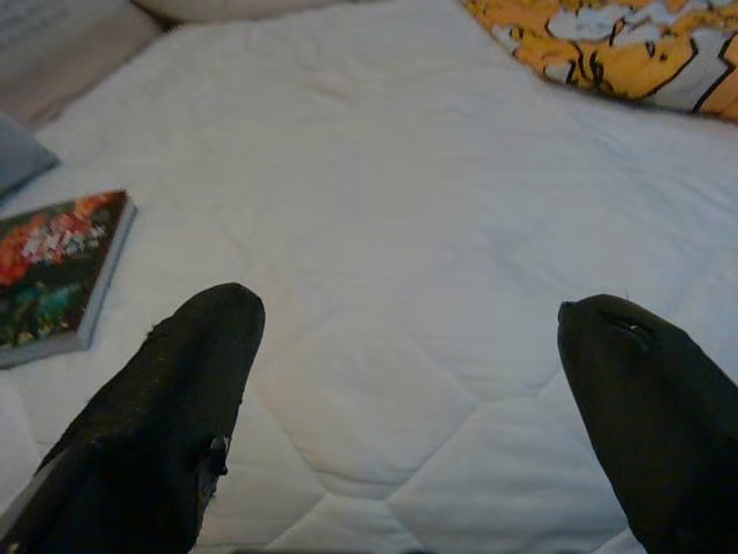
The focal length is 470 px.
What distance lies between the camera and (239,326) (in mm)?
90

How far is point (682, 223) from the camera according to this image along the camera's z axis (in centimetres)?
38.2

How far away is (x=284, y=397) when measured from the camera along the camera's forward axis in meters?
0.310

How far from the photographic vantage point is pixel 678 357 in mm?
72

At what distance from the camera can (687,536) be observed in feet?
0.211

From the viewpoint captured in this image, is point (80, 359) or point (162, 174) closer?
point (80, 359)

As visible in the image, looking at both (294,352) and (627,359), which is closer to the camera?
(627,359)

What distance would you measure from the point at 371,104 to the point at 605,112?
28.5 cm

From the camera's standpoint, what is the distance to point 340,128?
1.910 feet

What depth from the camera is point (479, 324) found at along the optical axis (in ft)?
1.085

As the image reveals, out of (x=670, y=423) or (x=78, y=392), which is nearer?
(x=670, y=423)

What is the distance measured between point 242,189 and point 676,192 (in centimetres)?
41.1

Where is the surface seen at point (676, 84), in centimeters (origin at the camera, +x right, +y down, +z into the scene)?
(31.7, -20.7, 49.4)

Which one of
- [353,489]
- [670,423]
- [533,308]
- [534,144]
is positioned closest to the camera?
[670,423]

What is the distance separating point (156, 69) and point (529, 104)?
0.689 m

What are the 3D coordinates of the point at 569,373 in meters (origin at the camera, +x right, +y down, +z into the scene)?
(0.041, 0.020, 0.100)

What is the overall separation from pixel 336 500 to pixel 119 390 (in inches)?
10.14

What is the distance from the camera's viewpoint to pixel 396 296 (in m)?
0.358

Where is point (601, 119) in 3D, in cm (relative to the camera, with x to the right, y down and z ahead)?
(25.2, -18.0, 52.2)

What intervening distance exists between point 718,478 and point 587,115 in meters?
0.554

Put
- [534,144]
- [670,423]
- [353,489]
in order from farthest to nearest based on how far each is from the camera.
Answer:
[534,144] > [353,489] > [670,423]

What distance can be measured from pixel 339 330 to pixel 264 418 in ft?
0.256

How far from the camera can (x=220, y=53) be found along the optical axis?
0.889 m
